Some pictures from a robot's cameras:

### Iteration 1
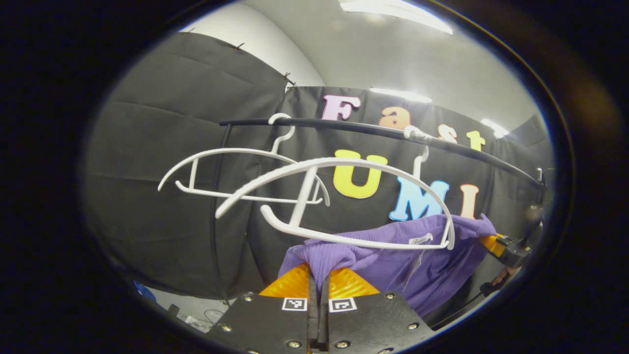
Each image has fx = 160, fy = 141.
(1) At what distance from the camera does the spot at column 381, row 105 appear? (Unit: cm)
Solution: roughly 105.7 centimeters
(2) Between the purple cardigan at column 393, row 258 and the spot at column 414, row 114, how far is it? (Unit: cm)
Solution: roughly 127.0 centimeters
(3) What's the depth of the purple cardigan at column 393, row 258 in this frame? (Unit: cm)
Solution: roughly 16.5 centimeters

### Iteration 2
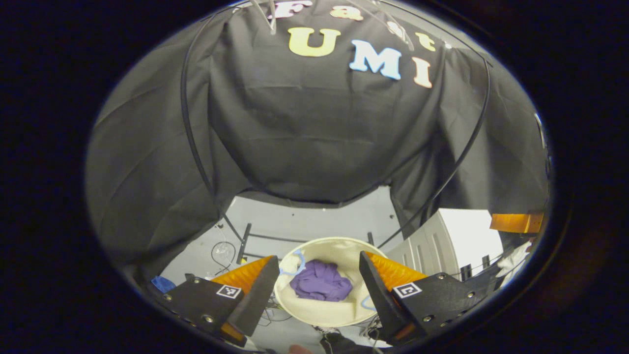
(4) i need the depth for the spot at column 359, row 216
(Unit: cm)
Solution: roughly 115.7 centimeters
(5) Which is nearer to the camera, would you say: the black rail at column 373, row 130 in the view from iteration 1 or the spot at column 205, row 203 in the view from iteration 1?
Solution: the black rail at column 373, row 130 in the view from iteration 1
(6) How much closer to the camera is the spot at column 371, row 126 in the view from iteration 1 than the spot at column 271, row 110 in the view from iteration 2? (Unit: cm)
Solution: 65.0 centimeters
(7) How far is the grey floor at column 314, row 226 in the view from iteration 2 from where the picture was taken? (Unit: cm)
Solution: roughly 103.8 centimeters
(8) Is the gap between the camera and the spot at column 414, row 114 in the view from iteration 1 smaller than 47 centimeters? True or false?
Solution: false
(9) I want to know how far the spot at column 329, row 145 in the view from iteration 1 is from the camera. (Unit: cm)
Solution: roughly 110.1 centimeters
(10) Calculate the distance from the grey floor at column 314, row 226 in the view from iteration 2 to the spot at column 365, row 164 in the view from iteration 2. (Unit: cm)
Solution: roughly 64.1 centimeters
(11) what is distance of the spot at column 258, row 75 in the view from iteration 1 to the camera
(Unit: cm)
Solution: roughly 96.1 centimeters
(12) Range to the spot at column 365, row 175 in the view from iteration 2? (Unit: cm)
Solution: roughly 120.8 centimeters
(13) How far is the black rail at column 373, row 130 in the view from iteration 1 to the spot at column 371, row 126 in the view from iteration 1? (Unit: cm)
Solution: roughly 1.0 centimeters
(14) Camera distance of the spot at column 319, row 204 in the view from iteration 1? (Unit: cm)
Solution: roughly 101.6 centimeters
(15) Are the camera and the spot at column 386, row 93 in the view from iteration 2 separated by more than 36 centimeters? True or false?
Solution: true
